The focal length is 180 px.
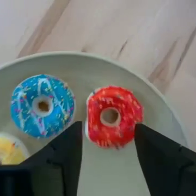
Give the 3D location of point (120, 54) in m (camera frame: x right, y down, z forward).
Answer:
(0.021, -0.042, 0.172)

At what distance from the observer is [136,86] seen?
0.152 meters

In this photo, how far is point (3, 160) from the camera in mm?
130

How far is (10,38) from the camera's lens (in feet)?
0.518

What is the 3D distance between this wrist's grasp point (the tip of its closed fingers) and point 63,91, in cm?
5.3

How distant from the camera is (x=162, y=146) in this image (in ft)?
0.248

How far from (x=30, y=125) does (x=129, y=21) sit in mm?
135

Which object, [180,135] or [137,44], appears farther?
[137,44]

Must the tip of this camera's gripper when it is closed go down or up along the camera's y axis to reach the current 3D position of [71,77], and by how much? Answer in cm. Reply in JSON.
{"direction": "up", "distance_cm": 3.8}

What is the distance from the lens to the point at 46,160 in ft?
0.199

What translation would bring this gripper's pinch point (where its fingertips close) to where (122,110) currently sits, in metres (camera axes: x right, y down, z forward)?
(0.011, -0.010, 0.031)

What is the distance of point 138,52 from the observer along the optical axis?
0.572ft

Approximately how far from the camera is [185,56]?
18.1 centimetres

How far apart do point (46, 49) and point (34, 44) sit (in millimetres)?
13

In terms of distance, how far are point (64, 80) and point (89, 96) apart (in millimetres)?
27

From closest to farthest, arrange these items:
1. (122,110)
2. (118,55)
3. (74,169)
(74,169) < (122,110) < (118,55)

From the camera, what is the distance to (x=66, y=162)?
6.1 cm

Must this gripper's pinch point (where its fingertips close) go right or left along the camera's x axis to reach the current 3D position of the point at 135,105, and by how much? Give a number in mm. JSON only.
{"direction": "right", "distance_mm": 21}

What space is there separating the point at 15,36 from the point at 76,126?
0.114 metres

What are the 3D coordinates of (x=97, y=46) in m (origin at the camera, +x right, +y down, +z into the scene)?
(0.000, -0.049, 0.169)

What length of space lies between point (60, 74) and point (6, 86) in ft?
0.147

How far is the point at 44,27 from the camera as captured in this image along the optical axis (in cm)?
16.3

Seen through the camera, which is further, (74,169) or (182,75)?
(182,75)

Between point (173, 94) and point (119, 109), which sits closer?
point (119, 109)

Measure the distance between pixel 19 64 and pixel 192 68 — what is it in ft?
0.539

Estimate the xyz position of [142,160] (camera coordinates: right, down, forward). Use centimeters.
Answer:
(2.4, 3.3, 9.3)

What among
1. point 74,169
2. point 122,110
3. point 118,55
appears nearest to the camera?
point 74,169
